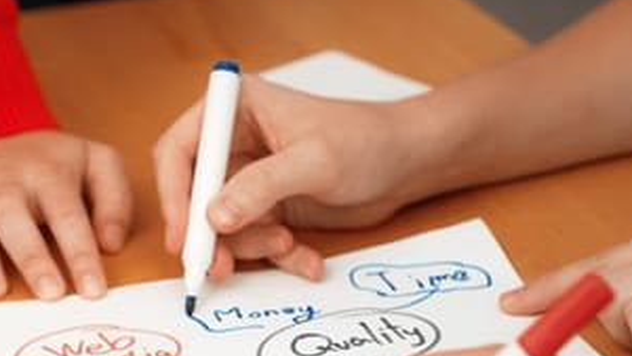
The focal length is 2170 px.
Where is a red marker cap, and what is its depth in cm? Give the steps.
Pixel: (565, 319)
Endpoints: (529, 354), (605, 281)
Size in pixels = √((605 − 529)² + (354 − 281)²) = 105 px
Physical size ≈ 3.9 cm
Depth = focal length × physical size / size in pixels = 2170 × 3.9 / 105 = 80.6 cm
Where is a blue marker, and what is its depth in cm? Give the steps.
Pixel: (209, 173)
Endpoints: (188, 314), (226, 60)
Size in pixels = √((226 − 188)² + (314 − 60)²) = 257 px
Physical size ≈ 11.9 cm
Depth = focal length × physical size / size in pixels = 2170 × 11.9 / 257 = 100.5 cm
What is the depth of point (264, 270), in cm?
103.2
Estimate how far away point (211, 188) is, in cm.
100.0
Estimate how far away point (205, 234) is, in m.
0.994
